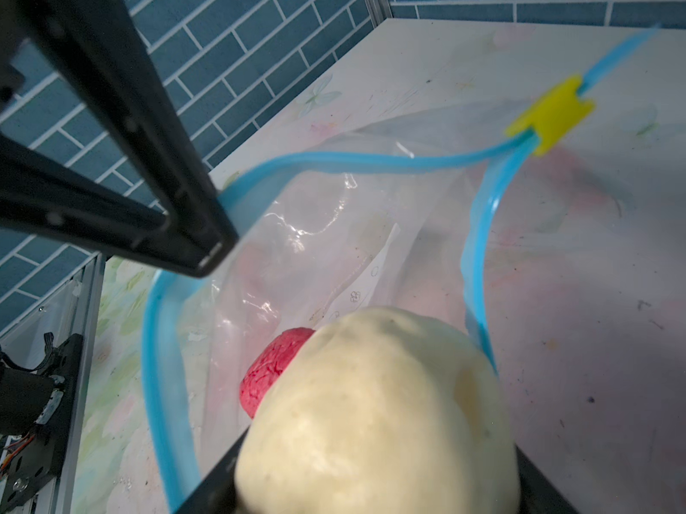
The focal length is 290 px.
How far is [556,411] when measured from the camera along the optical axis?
151 mm

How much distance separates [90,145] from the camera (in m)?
0.535

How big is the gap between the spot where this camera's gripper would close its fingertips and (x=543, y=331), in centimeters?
14.8

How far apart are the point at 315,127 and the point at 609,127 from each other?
375 mm

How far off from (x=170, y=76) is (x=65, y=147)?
20.1 cm

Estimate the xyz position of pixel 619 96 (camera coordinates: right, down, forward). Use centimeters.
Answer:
(24.3, -13.2, 24.1)

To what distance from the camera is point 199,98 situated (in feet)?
1.858

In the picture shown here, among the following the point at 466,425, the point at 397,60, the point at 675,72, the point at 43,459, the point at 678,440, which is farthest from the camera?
the point at 397,60

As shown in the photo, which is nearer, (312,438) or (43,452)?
(312,438)

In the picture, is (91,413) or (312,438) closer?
(312,438)

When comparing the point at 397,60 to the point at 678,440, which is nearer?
the point at 678,440

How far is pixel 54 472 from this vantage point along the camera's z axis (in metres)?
0.322

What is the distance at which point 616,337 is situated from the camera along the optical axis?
15.5 cm

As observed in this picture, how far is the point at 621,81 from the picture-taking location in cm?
24.7

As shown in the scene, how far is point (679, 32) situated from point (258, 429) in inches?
17.12

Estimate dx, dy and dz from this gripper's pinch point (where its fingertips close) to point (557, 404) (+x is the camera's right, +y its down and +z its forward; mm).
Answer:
(116, 24, 61)

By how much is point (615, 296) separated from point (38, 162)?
260 mm

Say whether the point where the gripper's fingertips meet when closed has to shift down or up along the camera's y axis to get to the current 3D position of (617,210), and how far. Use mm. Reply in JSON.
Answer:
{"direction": "up", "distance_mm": 86}

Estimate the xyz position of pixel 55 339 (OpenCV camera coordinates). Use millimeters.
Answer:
(-457, 124, 499)

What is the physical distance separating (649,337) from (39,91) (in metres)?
0.750

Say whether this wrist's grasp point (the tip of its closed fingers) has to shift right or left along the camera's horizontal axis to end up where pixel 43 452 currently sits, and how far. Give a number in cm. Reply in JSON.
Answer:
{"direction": "left", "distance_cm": 33.5}

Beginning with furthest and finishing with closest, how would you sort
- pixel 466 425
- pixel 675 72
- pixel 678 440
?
pixel 675 72 > pixel 678 440 > pixel 466 425

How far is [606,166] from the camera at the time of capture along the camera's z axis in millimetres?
213

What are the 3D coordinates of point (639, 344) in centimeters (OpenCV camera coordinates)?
(16.8, 4.6, 14.9)

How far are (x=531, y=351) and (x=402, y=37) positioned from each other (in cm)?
53.0

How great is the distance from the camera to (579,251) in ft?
0.623

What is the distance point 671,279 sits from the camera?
15.6cm
